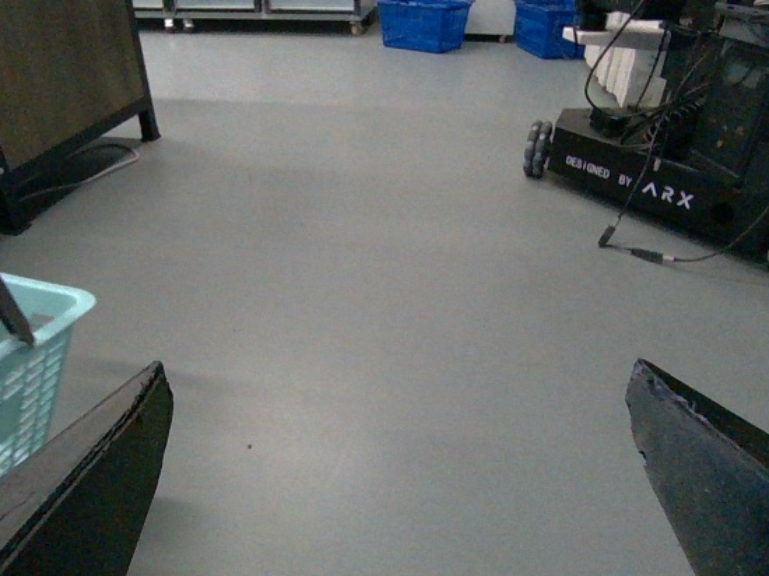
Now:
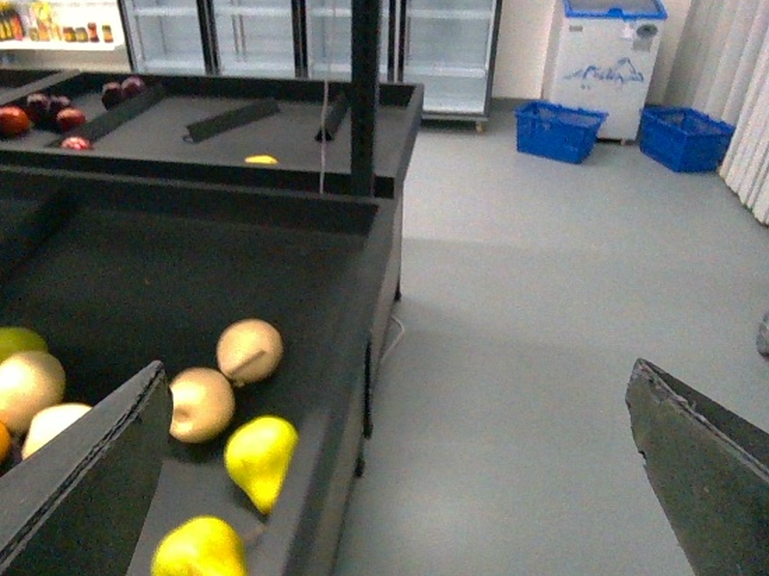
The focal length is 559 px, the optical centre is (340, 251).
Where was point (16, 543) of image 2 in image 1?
on the gripper
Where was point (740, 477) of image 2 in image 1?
on the gripper
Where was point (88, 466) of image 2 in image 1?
on the gripper
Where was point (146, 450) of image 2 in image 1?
on the gripper
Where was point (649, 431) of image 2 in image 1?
on the gripper
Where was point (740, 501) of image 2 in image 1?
on the gripper
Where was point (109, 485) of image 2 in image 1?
on the gripper
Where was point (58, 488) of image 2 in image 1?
on the gripper
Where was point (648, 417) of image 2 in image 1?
on the gripper
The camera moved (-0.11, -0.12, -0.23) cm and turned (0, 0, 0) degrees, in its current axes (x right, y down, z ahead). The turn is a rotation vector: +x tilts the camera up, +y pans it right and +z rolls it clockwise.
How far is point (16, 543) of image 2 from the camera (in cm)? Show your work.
In image 1: it moves with the camera, so can't triangulate
Depth ≈ 6.5 cm
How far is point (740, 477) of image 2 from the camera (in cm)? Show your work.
In image 1: it moves with the camera, so can't triangulate
Depth ≈ 7.5 cm
